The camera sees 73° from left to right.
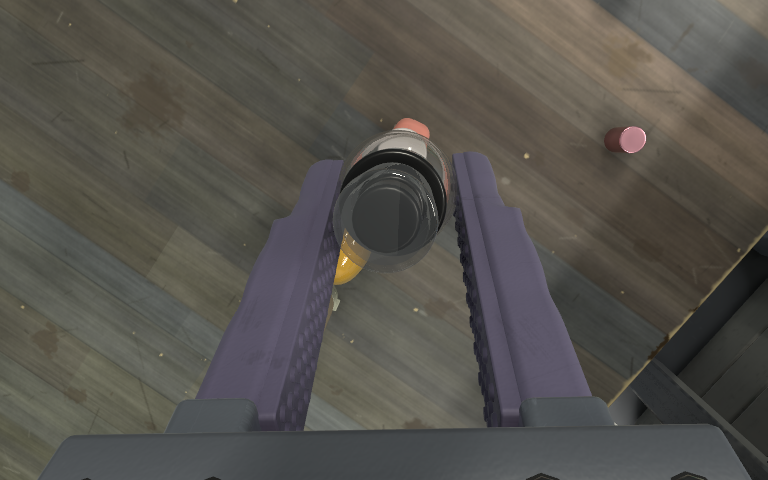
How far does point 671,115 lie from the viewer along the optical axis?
1.178 ft

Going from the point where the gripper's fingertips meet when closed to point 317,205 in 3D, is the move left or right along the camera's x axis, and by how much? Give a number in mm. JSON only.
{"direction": "left", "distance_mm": 23}

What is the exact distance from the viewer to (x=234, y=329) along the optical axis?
9.6 cm

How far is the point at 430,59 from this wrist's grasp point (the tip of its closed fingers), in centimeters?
22.4

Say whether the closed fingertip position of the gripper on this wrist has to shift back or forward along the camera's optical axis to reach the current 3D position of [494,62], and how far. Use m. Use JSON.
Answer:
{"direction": "forward", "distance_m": 0.193}

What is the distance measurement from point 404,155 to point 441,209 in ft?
0.050

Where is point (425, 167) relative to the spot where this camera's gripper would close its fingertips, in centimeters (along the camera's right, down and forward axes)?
(0.5, 0.3, -4.9)

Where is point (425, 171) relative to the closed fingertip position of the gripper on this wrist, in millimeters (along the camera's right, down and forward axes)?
(5, 4, -49)

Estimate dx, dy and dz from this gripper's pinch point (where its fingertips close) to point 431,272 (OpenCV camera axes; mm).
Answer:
(31, 44, 223)

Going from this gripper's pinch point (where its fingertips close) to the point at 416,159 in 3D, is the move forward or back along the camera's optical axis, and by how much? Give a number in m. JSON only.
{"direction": "back", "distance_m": 0.049}

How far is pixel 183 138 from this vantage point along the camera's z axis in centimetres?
38.3

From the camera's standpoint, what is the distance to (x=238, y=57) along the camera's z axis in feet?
1.214

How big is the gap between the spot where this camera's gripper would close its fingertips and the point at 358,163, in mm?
49

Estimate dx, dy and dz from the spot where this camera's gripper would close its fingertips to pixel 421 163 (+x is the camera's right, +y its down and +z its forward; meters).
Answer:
(0.004, 0.002, -0.049)

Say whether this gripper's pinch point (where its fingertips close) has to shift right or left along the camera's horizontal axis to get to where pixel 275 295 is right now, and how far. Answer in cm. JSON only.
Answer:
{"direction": "left", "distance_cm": 2.7}

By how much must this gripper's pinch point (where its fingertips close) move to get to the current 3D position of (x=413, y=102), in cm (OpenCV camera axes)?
(1.6, -7.9, 20.1)

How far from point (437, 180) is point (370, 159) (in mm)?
16

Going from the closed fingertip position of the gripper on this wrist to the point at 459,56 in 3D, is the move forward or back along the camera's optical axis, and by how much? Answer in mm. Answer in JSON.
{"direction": "forward", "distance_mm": 193}

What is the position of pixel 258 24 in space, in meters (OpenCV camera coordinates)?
(-0.089, -0.153, 0.365)
